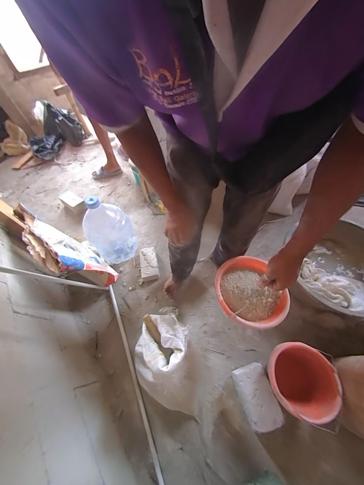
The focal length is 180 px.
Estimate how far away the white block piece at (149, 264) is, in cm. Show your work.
Edges: (146, 247), (150, 281)
Actual size: about 20.2 cm
Size in pixels = sqrt((150 - 146)^2 + (281 - 247)^2) = 34 px
Distance from the camera = focal length * actual size / size in pixels = 180 * 20.2 / 34 = 106.9 cm
